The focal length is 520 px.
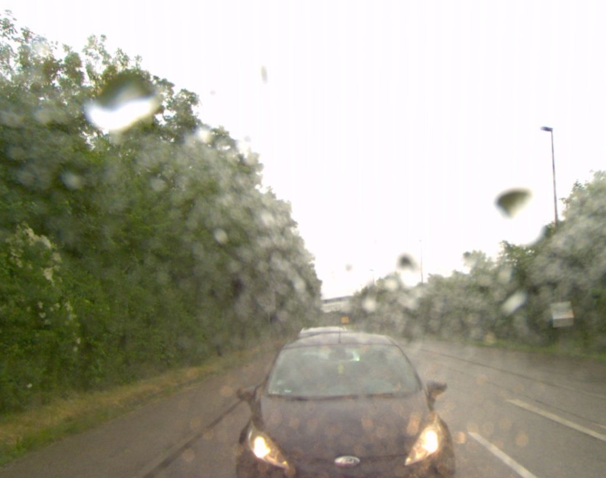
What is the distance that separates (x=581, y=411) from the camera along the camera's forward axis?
8.32 meters

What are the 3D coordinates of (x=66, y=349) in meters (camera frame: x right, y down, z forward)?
(-4.50, 2.16, 9.91)

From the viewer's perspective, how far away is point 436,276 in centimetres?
6163

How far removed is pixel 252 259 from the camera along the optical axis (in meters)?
30.0

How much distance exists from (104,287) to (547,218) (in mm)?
25781

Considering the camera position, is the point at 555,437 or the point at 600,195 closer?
the point at 555,437

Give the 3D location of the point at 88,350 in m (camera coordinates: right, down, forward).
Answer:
(-4.70, 2.51, 11.37)

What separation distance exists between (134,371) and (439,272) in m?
54.2

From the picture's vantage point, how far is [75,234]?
12.9 metres

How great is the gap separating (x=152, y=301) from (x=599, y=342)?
52.7ft

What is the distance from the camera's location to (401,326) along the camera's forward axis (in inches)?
2909

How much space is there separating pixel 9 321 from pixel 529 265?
24885 millimetres

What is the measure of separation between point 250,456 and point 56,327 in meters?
7.90

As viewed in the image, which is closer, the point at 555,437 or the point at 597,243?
the point at 555,437

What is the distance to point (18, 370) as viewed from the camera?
8.72 meters

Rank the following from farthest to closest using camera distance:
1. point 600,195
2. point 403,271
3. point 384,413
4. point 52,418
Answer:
point 403,271
point 600,195
point 52,418
point 384,413

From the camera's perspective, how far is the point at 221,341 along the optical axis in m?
23.8

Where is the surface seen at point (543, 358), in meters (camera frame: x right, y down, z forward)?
(9.69, 4.80, 19.65)

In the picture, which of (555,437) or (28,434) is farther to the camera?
(28,434)

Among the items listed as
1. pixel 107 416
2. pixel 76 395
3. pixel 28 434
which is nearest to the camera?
pixel 28 434

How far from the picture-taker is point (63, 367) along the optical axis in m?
10.2

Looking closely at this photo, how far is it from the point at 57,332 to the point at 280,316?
39.5 metres

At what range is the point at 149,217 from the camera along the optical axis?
18.1 m
